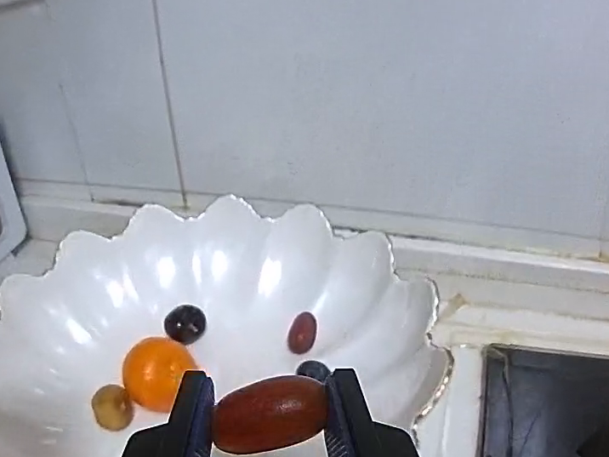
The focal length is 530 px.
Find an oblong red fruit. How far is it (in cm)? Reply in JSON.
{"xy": [269, 414], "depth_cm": 11.4}
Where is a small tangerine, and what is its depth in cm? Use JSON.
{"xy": [156, 371], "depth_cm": 29.1}
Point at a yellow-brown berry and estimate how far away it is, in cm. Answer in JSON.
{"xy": [112, 408], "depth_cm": 28.7}
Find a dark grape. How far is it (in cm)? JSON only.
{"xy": [186, 322], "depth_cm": 35.2}
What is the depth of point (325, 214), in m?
0.408
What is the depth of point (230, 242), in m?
0.396
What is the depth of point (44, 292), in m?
0.344
